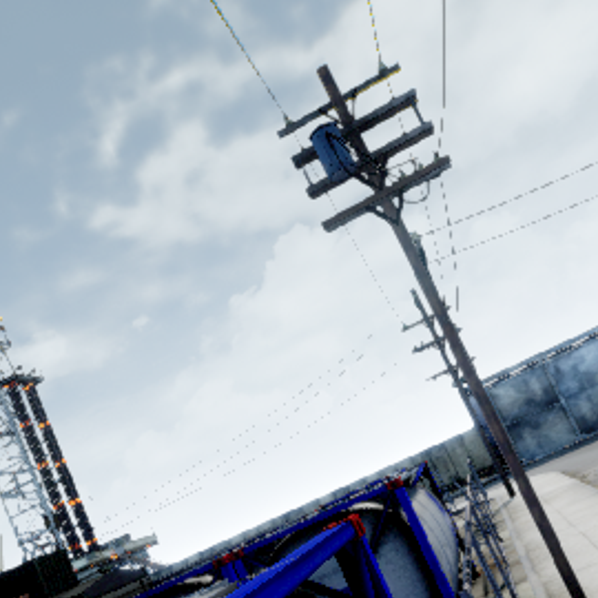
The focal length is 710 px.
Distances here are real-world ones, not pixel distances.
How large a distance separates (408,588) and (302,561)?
8.13 metres

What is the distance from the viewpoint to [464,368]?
11.5 meters

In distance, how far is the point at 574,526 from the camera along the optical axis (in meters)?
17.0

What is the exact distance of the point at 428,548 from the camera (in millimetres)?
10035

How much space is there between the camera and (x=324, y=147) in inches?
480

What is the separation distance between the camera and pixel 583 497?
20881 millimetres

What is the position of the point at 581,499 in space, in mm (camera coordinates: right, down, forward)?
(8562, 6152, 20644)

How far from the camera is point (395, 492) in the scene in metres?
10.3

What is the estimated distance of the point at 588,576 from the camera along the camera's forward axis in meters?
12.0

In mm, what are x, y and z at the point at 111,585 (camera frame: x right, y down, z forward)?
(-4657, 7190, 16732)

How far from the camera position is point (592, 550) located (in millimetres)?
13766

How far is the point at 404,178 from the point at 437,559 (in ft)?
20.5

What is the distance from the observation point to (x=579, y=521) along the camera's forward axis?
1738cm

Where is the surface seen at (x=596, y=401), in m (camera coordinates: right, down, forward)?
(19.54, 7.01, 45.72)
